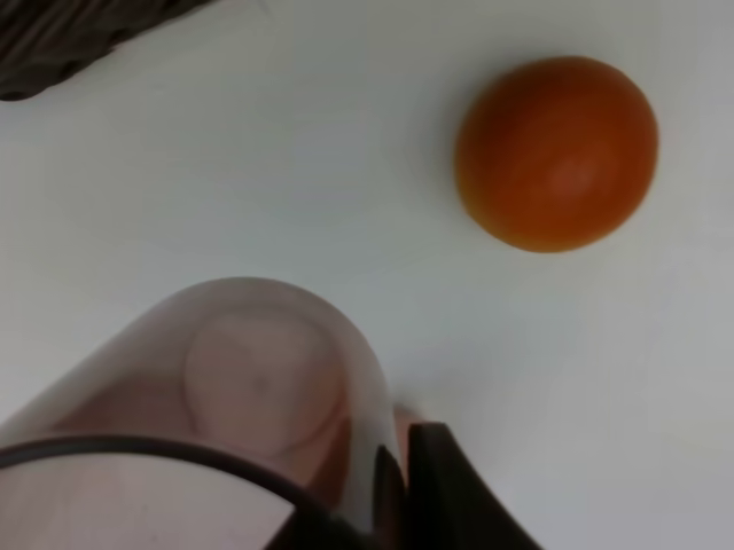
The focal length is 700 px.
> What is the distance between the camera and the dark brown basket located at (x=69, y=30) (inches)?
7.9 in
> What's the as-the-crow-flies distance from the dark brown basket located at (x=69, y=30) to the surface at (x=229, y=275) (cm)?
12.5 cm
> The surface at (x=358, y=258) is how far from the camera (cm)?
29.2 cm
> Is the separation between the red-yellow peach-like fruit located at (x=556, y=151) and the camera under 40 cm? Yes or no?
Yes
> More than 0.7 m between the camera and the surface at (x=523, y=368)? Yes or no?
No
